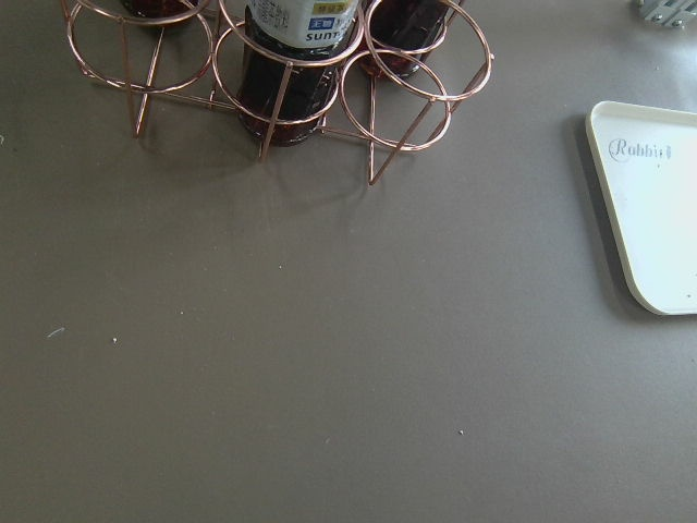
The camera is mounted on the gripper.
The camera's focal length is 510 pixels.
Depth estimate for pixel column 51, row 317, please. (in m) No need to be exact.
0.31 m
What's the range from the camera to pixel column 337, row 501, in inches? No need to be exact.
13 in
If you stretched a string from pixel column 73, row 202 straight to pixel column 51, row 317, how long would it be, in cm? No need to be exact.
8 cm
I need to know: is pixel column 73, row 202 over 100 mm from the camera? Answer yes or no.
yes
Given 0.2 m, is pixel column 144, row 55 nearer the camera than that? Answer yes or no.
no
